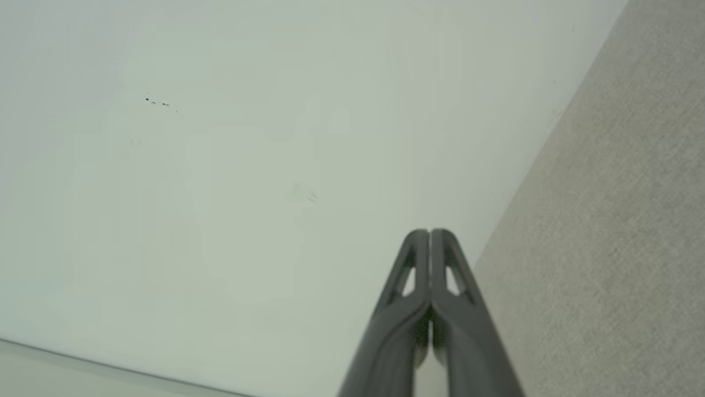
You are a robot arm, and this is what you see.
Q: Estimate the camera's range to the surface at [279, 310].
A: The surface at [279, 310] sits about 897 millimetres away.
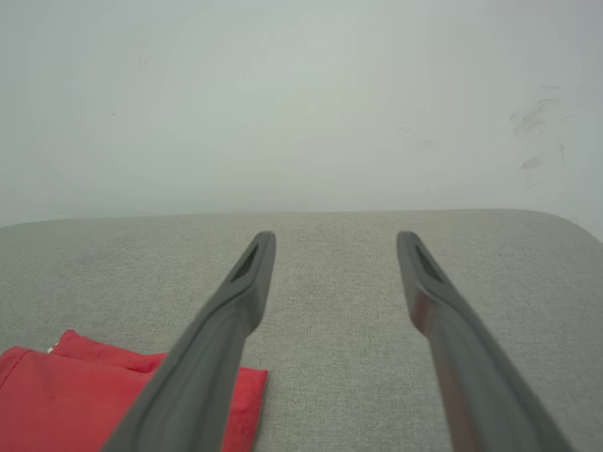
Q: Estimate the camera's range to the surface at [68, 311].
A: The surface at [68, 311] sits about 364 millimetres away.
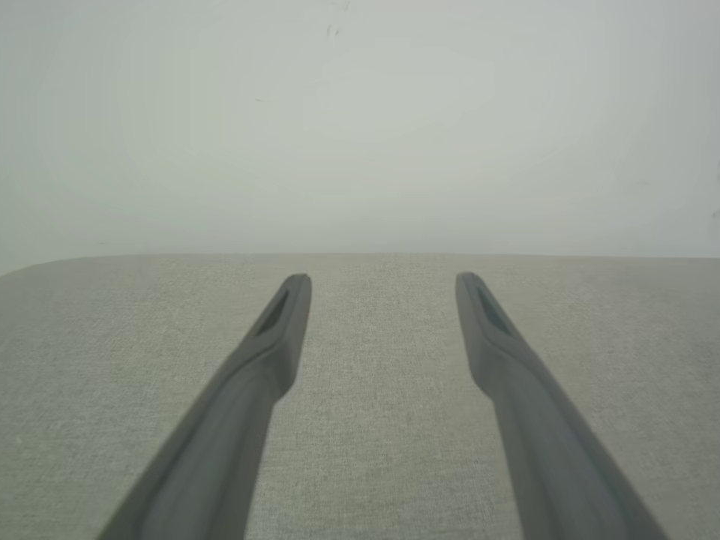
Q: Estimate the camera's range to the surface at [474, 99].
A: The surface at [474, 99] sits about 533 millimetres away.
